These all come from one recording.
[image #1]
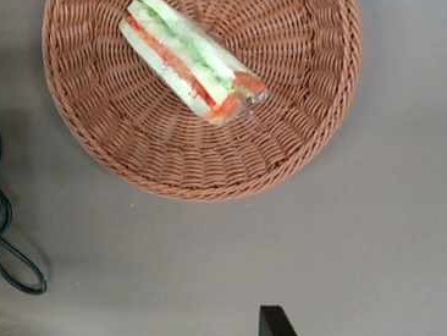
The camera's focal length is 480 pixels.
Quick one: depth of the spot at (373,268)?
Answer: 563 millimetres.
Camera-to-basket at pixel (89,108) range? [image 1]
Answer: 468 millimetres.
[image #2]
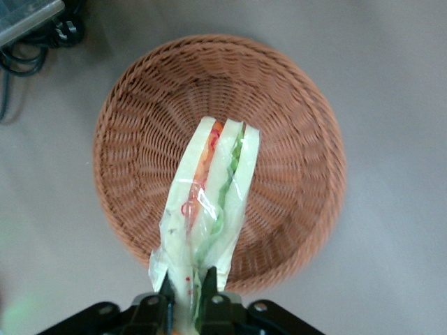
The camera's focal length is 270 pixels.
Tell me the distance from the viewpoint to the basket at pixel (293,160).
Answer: 314 millimetres.
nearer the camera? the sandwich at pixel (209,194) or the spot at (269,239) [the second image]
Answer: The sandwich at pixel (209,194).
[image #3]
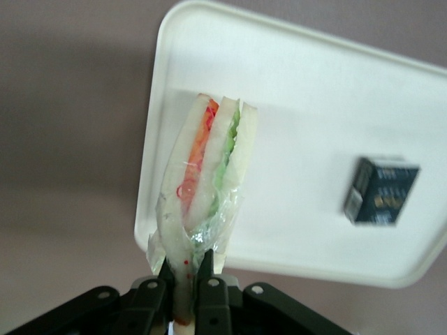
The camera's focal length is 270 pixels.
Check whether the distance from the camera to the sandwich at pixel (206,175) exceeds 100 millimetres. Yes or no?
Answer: Yes.
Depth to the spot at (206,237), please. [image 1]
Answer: 556 millimetres.
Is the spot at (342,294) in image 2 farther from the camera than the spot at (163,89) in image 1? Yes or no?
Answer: No.
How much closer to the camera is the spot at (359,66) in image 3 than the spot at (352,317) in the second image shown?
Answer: 86 millimetres.
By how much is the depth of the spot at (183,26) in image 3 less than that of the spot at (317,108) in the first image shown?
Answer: 227 millimetres.
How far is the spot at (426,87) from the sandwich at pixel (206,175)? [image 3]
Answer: 245 millimetres.
